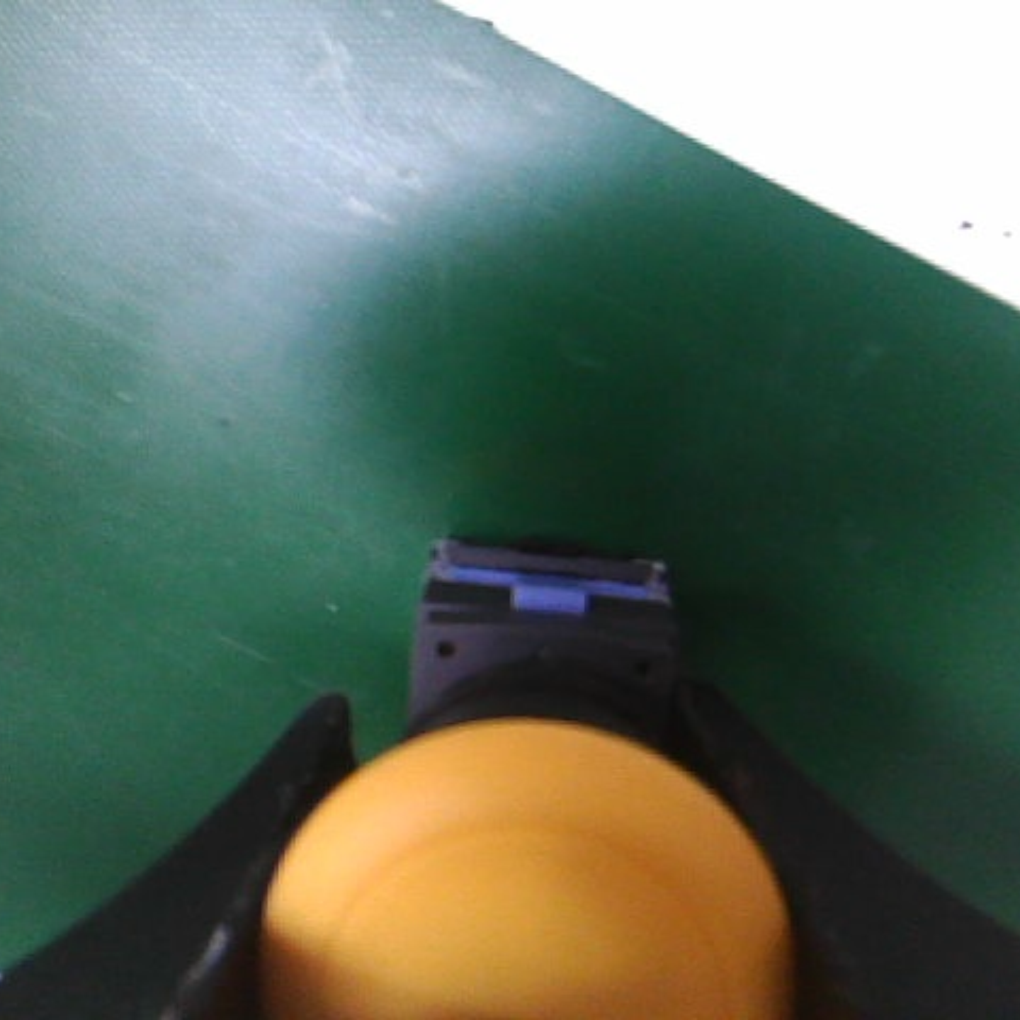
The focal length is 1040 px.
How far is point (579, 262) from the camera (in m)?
0.14
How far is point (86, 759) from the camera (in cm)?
14.8
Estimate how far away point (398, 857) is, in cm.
7.4
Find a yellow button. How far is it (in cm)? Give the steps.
Location: (513, 870)
Edge pixels: (279, 870), (768, 870)
Size in pixels = 768 - 279 = 489 px
Physical size ~ 3.6 cm
Distance from the camera = focal length * physical size / size in pixels = 1040 * 3.6 / 489 = 7.7 cm
